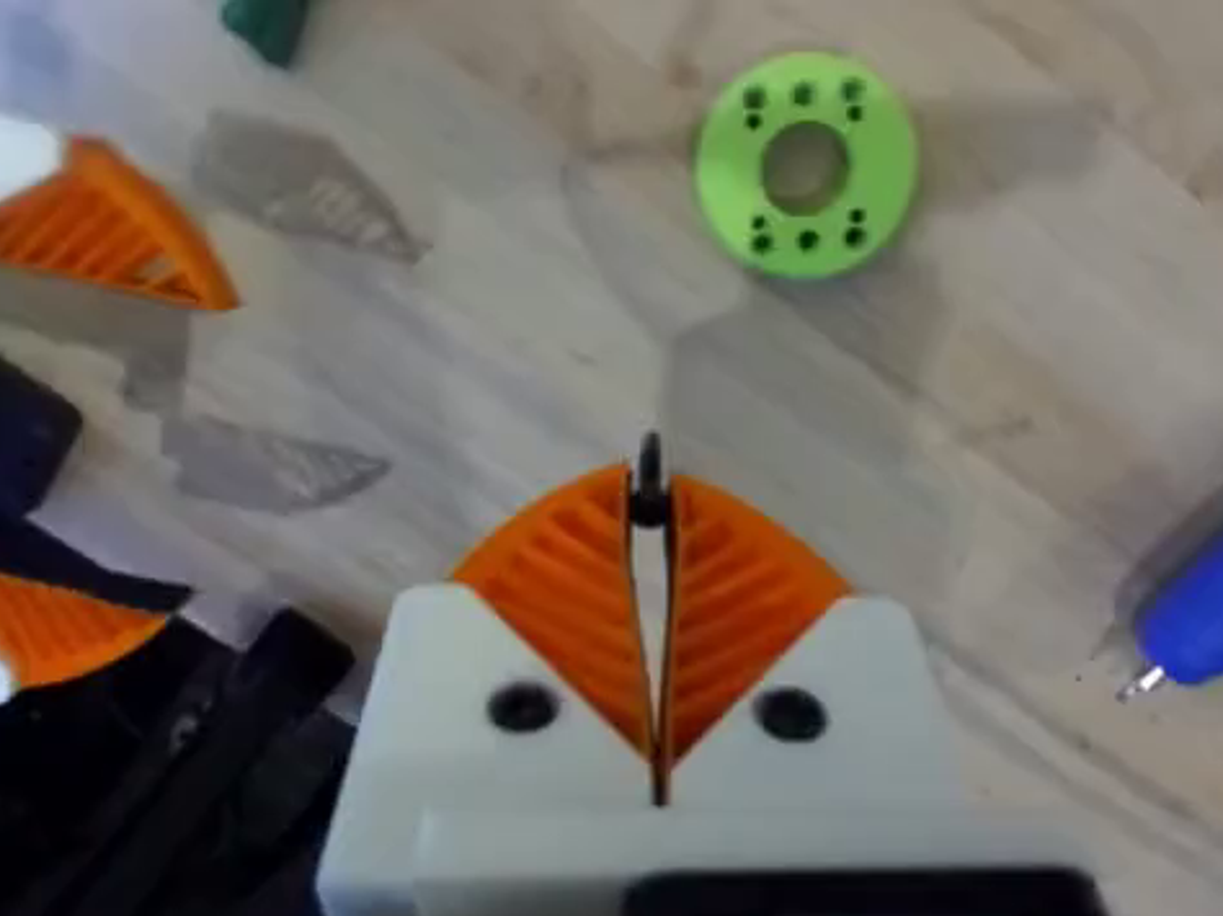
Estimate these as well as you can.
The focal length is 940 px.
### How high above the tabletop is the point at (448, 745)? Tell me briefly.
Relative to the tabletop, the height of the point at (448, 745) is 13.6 inches.

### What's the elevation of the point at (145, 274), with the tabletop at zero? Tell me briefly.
Measured up from the tabletop, the point at (145, 274) is at 6.7 inches.

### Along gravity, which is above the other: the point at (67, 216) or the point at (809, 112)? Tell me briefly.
The one that's higher is the point at (67, 216).

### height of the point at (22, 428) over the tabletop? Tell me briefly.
Measured up from the tabletop, the point at (22, 428) is at 0.6 inches.

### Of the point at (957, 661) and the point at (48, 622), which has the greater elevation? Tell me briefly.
Of the point at (957, 661) and the point at (48, 622), the point at (48, 622) is higher.

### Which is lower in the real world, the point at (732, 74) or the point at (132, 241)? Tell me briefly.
The one that's lower is the point at (732, 74).

